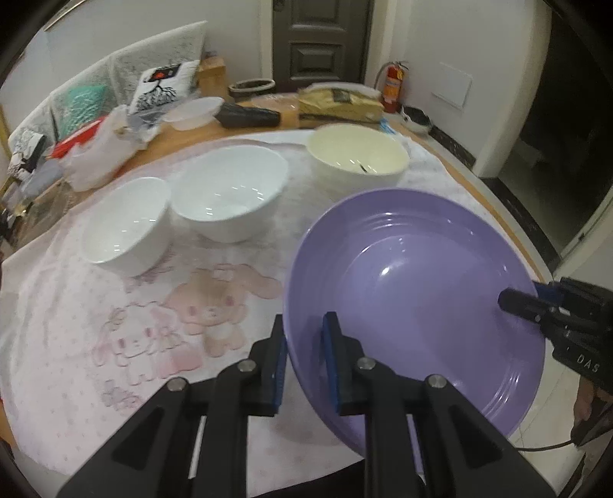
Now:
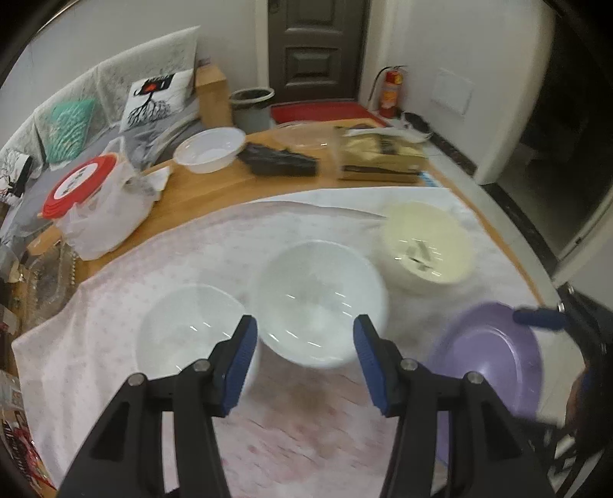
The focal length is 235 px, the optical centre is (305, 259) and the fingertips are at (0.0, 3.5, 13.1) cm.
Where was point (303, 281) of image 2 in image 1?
[229, 181]
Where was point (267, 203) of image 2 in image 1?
[227, 141]
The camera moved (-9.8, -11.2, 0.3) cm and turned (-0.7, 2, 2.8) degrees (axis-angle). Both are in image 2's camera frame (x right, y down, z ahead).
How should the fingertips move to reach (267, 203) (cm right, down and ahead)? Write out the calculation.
Match in image 1: (227, 141)
Lens distortion: too large to triangulate
Depth by eye ≈ 32.9 cm
Right of the camera ≈ -5.4 cm
Down from the camera ≈ -8.0 cm
From the fingertips = (right, down, depth) - fingertips = (-5.4, -8.0, 32.9) - (0.0, 3.5, 13.1) = (-5.4, -11.5, 19.8) cm
Between the fingers? no
